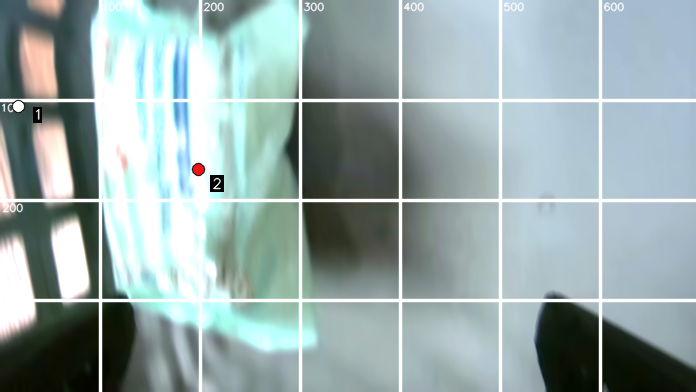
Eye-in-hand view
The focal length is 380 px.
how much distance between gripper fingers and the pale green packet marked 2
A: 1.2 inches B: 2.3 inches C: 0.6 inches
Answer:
B: 2.3 inches
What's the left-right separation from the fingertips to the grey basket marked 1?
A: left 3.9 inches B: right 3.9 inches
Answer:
A: left 3.9 inches
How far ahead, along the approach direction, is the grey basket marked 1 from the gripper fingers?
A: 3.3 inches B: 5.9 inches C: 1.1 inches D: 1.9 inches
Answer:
D: 1.9 inches
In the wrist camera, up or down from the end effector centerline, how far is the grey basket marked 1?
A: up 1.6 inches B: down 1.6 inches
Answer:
A: up 1.6 inches
